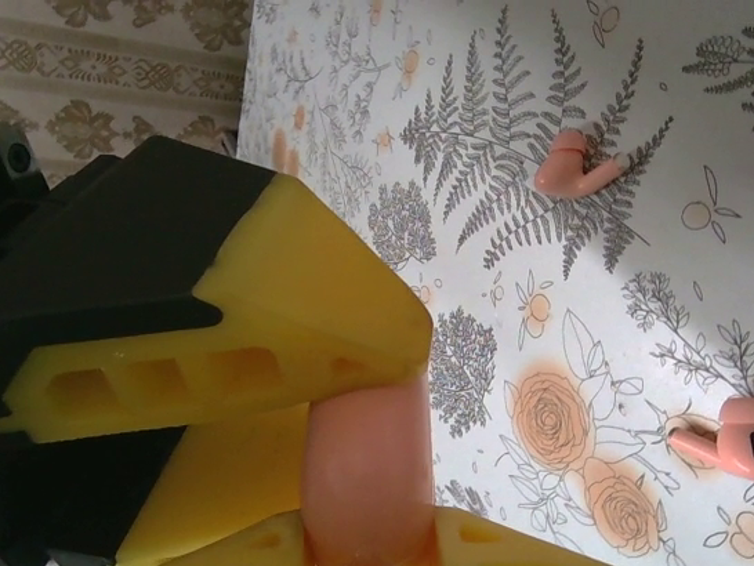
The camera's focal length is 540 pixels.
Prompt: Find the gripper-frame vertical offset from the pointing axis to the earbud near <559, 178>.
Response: up 4 cm

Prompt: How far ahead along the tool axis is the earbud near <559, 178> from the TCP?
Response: 12 cm

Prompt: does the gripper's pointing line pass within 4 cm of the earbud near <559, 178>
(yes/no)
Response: no

